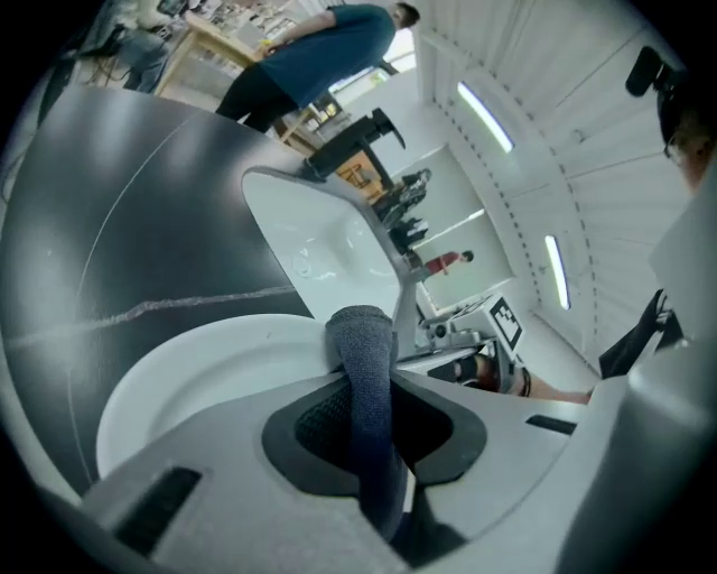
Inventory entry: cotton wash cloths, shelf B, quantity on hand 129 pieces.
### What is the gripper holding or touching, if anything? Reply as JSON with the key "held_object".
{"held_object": "dark fabric item, possibly a sock"}

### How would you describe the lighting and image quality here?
Bright indoor light, strong fisheye distortion, slightly soft detail.

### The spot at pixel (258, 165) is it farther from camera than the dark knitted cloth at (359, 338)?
yes

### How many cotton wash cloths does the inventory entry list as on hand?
The entry lists 129 pieces on hand.

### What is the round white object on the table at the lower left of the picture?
It looks like a white plate.

